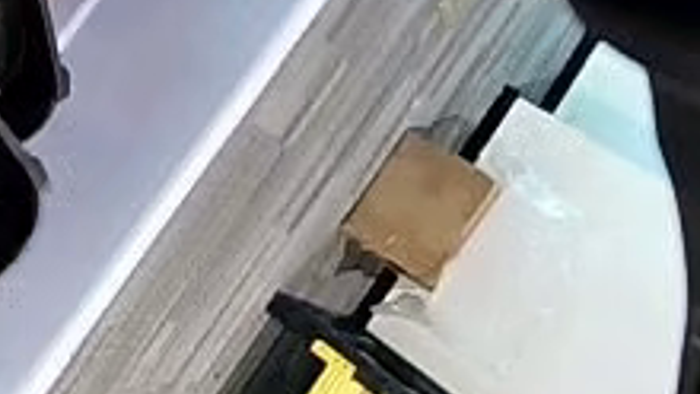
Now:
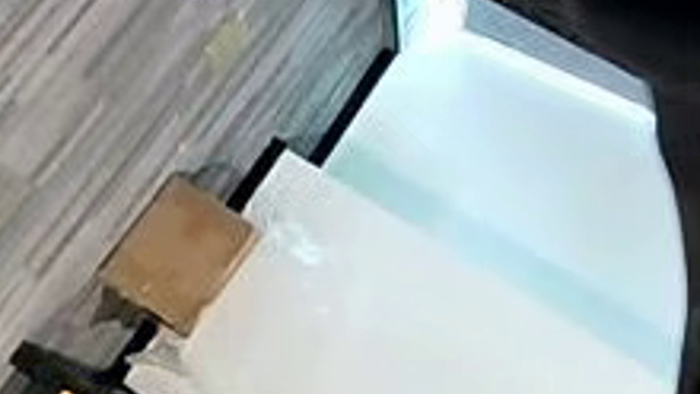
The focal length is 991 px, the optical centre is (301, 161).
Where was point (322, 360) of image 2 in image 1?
[569, 312]
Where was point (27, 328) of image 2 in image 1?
[280, 279]
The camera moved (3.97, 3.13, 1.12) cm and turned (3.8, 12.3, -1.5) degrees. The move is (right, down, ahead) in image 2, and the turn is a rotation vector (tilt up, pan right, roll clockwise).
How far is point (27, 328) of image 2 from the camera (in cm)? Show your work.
Match in image 1: (280, 279)
Lens distortion: small
Without the rotation = (280, 279) rotated by (-3.8, -12.3, 1.5) degrees = (57, 347)
Disparity in x = 57 - 27 = 30 px
Pixels from centre = 57 - 301 = -244 px
Depth = (focal length * move right - pixels from centre * move ahead) / disparity = (991 * 3.97 - (-244) * 1.12) / 30 = (3934.27 - (-273.28)) / 30 = 4207.55 / 30 = 140.3 cm
